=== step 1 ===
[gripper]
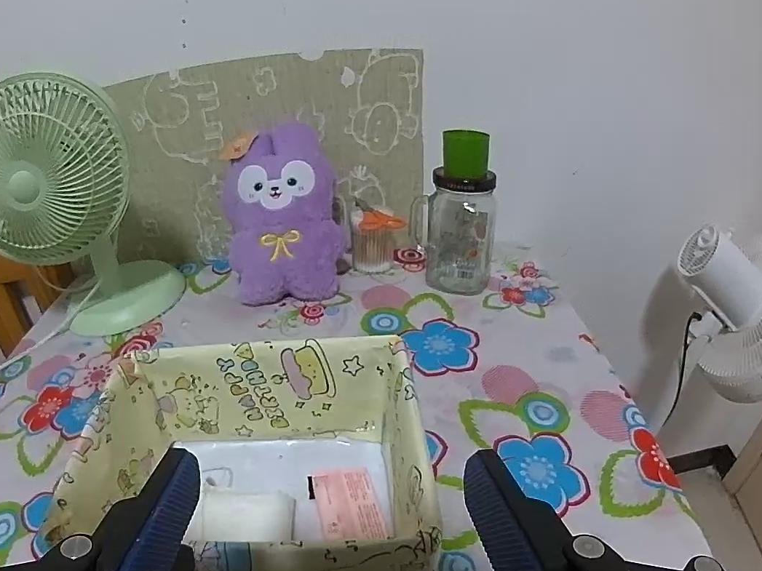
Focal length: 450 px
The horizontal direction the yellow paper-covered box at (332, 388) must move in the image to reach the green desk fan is left.
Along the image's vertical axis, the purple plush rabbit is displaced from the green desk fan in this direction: down.
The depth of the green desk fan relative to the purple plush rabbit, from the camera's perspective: closer.
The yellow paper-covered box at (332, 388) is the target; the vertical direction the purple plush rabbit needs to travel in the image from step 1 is down.
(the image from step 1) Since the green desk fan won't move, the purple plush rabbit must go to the left in the image to meet it.
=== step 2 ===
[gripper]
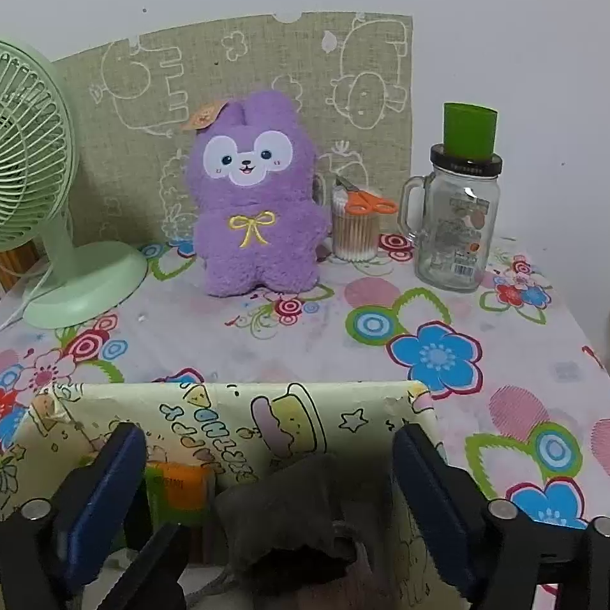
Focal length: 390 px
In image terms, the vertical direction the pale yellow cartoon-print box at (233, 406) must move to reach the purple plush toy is up.
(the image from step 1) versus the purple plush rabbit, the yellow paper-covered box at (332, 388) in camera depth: closer
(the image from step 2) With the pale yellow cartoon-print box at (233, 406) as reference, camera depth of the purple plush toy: farther.
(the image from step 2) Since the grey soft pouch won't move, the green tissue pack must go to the right in the image to meet it.
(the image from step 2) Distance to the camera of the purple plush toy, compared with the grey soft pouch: farther.
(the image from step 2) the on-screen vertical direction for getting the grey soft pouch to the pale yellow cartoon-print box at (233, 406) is up
